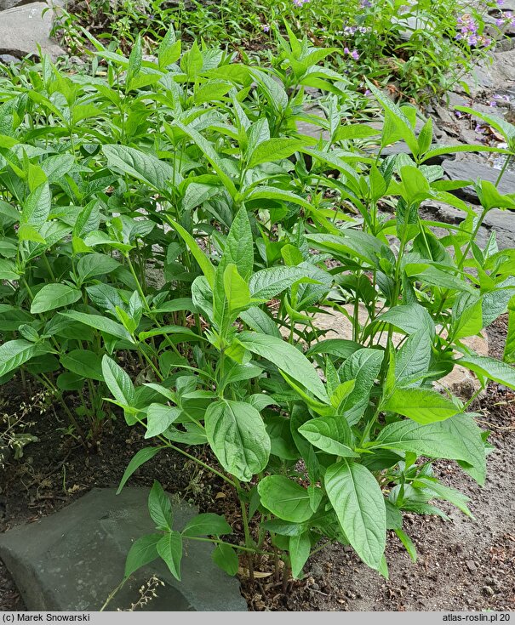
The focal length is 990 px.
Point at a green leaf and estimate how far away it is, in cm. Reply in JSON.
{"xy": [358, 508], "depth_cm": 81.6}
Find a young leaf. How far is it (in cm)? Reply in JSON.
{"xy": [439, 441], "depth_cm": 85.1}
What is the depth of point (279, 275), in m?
0.902
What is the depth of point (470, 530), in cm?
126.5
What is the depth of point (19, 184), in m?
1.084
